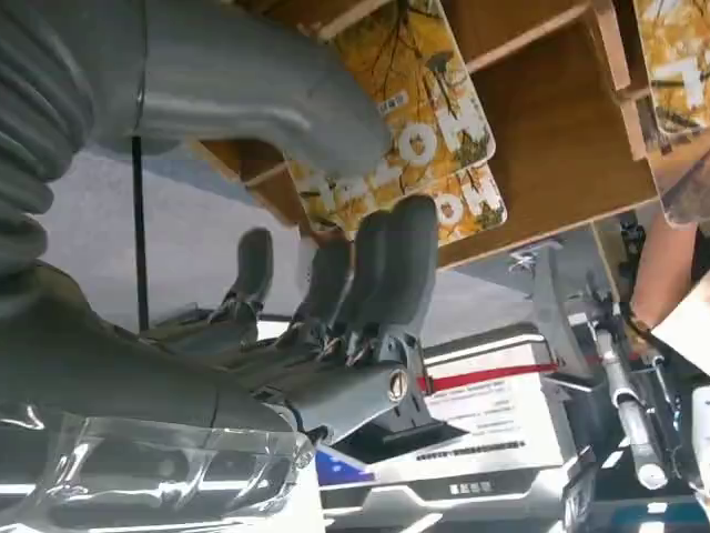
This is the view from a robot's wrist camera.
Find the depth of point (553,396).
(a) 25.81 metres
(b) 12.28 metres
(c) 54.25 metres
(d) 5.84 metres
d

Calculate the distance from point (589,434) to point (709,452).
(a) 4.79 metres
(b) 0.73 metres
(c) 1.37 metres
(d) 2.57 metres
a

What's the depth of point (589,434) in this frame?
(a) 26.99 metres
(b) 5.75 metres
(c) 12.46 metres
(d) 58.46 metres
b

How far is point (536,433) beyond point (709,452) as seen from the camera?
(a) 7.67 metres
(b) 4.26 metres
b

